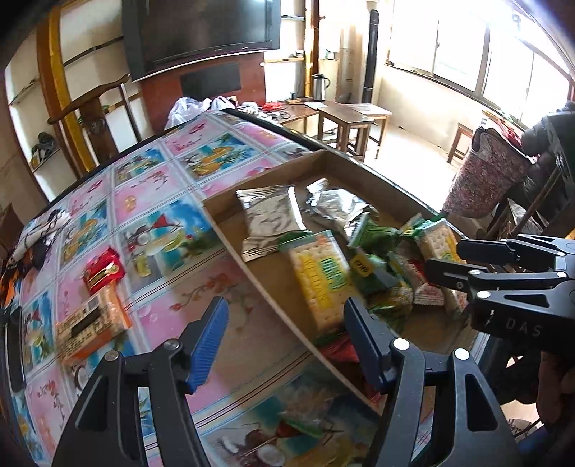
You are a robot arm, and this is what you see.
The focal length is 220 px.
which is nearer, point (431, 365) or point (293, 88)
Point (431, 365).

Which is the more distant of point (366, 101) and point (259, 349)?
Point (366, 101).

Quick one: how much further out is point (231, 182) than point (226, 198) (mm)?
75 millimetres.

How far are point (179, 227) and point (366, 101) from each other (mm)?
2840 millimetres.

